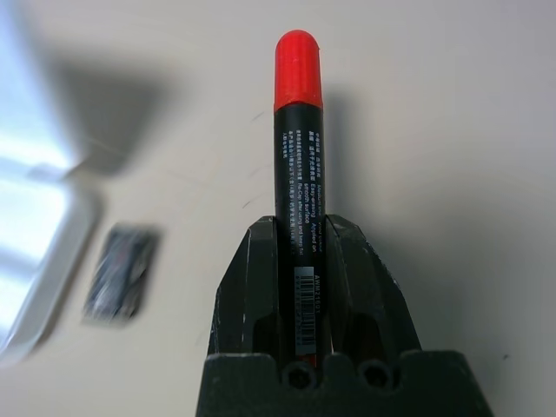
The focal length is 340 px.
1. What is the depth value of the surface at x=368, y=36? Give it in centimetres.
18.8 centimetres
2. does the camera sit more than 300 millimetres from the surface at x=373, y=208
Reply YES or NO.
NO
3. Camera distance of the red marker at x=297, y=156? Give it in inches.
4.5 inches
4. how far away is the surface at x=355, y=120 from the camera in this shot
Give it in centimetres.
17.4 centimetres
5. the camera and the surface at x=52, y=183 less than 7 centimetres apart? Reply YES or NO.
NO
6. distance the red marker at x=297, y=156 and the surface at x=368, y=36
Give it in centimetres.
11.7 centimetres
